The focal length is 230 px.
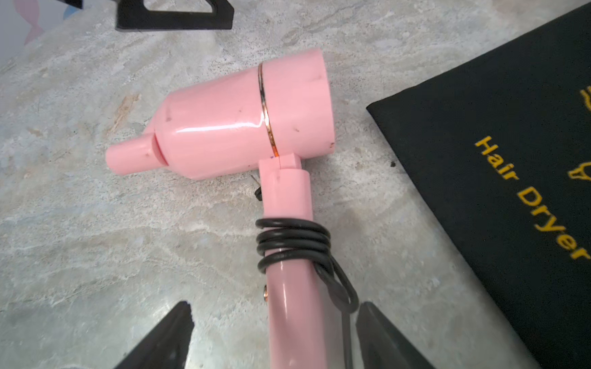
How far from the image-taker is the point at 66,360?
14.0cm

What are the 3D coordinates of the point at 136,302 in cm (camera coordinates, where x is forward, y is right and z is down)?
(14.9, -11.0, 7.6)

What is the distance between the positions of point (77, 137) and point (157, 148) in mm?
138

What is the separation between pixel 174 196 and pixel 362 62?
0.186 m

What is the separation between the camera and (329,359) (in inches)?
5.23

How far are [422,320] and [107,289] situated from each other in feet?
0.681

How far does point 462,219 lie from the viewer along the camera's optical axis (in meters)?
0.147

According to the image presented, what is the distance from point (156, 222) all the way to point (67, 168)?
0.110 m

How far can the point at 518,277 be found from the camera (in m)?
0.134

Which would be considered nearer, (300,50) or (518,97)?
(518,97)

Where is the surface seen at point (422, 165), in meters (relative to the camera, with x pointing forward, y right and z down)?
(0.159, 0.083, -0.012)

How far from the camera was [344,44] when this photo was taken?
0.673 feet

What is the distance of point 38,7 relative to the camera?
307mm

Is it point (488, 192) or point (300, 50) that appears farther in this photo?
point (300, 50)

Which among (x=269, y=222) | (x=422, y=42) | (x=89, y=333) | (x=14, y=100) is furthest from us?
(x=14, y=100)

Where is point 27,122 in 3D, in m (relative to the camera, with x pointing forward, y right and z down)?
(0.213, -0.277, -0.060)

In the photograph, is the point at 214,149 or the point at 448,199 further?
the point at 448,199

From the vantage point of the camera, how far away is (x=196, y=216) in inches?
6.52

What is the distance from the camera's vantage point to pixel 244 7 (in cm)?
23.3

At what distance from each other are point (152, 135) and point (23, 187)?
16.8 centimetres

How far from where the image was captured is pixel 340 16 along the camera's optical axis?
216 millimetres

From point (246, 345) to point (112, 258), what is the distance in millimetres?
116

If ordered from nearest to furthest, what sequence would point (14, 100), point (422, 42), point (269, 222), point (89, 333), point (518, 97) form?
1. point (269, 222)
2. point (89, 333)
3. point (518, 97)
4. point (422, 42)
5. point (14, 100)
